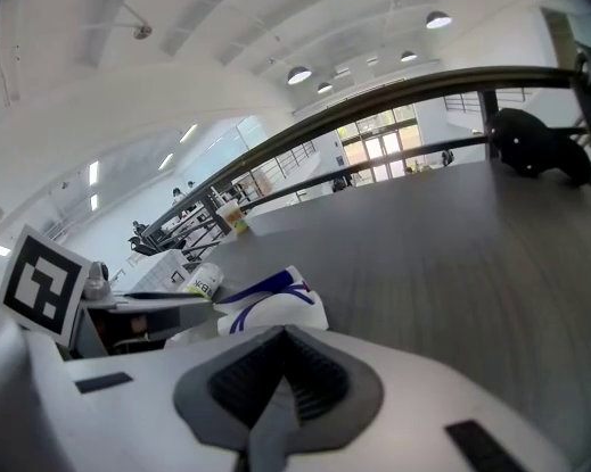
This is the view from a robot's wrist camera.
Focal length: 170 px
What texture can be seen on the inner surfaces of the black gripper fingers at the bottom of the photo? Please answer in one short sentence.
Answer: The inner surfaces have a ridged texture.
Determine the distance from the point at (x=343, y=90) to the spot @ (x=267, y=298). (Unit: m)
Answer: 7.27
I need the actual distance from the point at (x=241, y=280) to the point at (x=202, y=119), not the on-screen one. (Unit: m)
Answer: 3.53
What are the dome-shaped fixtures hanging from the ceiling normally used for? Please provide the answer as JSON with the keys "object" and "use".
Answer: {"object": "pendant lamp", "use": "lighting a room"}
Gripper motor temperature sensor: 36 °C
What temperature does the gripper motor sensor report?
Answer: 36 °C
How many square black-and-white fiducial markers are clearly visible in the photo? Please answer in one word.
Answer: One
